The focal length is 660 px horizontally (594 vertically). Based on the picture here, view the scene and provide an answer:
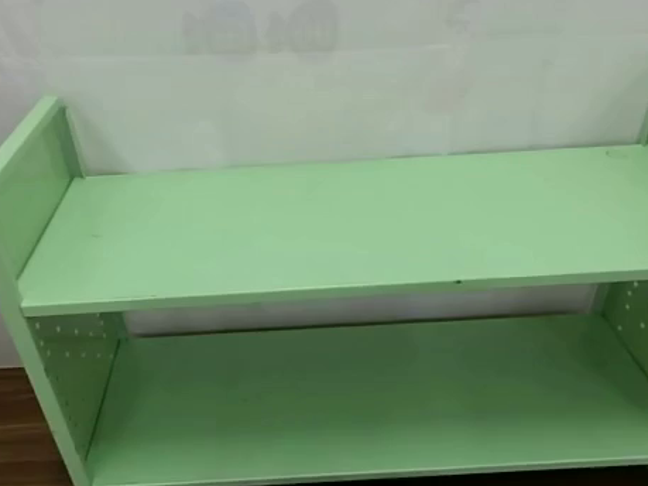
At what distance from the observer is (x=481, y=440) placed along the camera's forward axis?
55.2 cm

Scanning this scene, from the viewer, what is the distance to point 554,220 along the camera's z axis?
1.573 ft

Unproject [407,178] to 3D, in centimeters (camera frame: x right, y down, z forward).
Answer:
(6.7, -5.8, 54.5)

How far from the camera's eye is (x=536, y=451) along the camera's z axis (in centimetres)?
54.6

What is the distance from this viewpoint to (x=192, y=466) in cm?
52.9

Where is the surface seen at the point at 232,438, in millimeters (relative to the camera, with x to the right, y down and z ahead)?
(-77, 183, 553)

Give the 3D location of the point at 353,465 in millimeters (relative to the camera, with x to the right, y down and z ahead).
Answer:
(23, 198, 532)

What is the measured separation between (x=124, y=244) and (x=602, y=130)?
1.370 feet

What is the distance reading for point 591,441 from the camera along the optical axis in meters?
0.55

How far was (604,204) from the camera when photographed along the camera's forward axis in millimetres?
500

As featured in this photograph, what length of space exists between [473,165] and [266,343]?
0.951ft

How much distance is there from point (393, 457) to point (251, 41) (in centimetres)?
37.7

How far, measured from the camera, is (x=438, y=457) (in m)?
0.54

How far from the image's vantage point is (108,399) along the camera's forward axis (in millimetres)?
603

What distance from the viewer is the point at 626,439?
1.817ft
